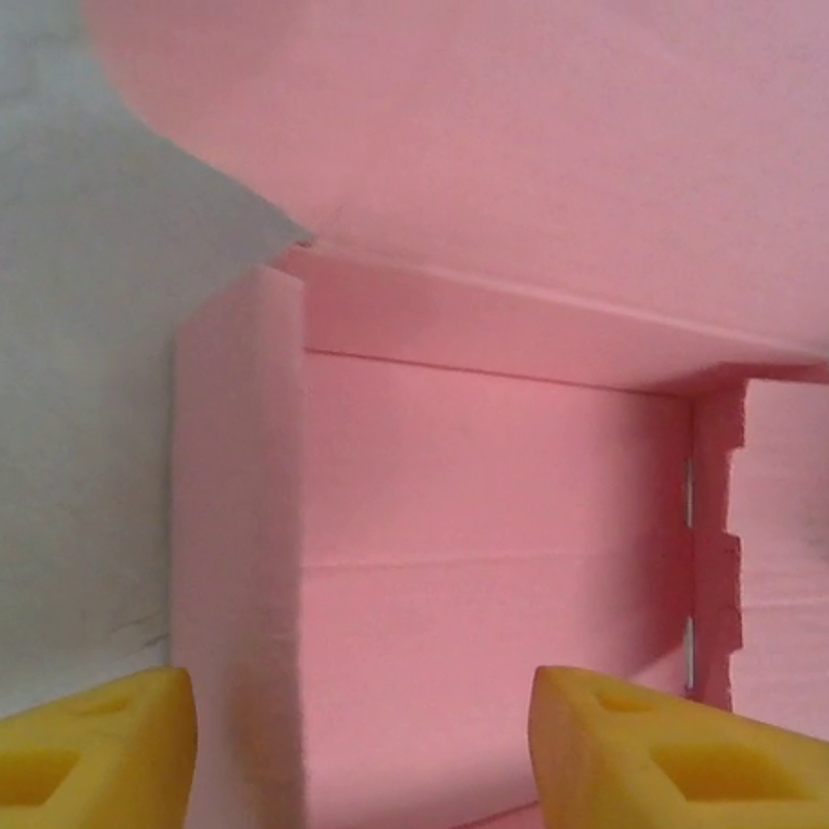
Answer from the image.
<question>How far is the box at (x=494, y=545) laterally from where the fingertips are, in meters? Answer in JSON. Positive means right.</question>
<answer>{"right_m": 0.031}</answer>
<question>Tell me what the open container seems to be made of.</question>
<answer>It seems to be made of cardboard.</answer>
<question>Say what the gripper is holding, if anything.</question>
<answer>Nothing; the gripper is empty.</answer>
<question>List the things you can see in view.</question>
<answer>An open pink box, a pale grey-white surface and two yellow gripper fingers are in view.</answer>
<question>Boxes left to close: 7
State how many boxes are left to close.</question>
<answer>7 boxes</answer>
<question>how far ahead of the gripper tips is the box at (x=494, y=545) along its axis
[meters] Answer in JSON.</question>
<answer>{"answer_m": 0.066}</answer>
